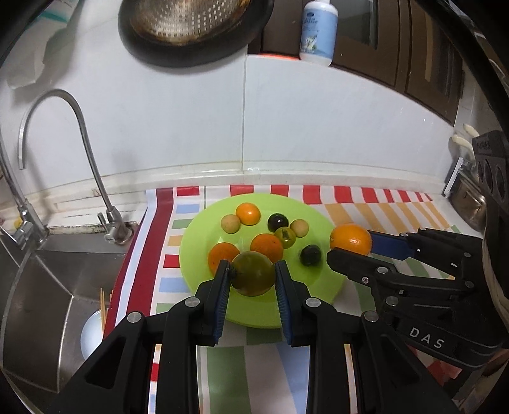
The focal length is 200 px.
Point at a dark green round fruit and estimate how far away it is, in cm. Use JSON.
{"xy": [311, 253], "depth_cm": 23.0}
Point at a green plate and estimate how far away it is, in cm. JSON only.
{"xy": [257, 312], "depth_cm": 18.2}
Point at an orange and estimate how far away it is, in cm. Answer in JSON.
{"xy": [352, 238], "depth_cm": 13.2}
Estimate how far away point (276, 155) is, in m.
0.337
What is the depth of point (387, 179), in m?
0.382
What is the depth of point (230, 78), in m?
0.238
